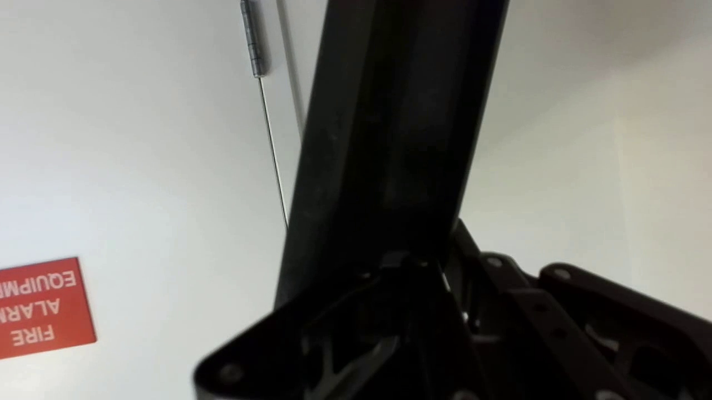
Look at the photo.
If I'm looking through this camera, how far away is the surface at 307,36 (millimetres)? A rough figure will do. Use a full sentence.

The surface at 307,36 has a depth from the camera of 666 millimeters.

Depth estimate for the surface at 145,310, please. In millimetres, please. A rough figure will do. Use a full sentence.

The distance from the camera to the surface at 145,310 comes out to 683 millimeters.

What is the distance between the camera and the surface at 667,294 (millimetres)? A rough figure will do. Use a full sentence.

Looking through the camera, the surface at 667,294 is about 675 millimeters away.

